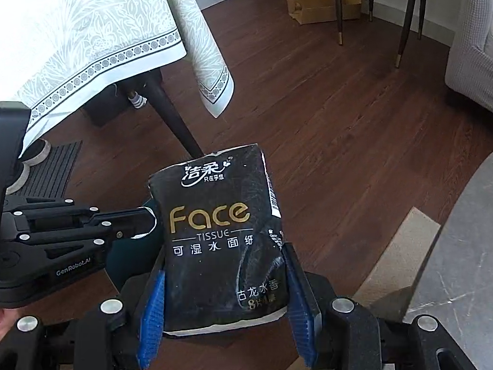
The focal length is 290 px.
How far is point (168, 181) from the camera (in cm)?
12.0
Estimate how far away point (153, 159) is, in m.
0.94
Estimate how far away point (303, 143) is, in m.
0.87
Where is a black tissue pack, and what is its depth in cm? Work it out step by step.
Location: (220, 239)
Opposite edges: (164, 245), (282, 233)
Size in pixels = sqrt((282 - 164)^2 + (245 - 233)^2) = 119 px
Real size ≈ 4.5 cm
Depth = focal length * real size / size in pixels = 290 * 4.5 / 119 = 11.0 cm
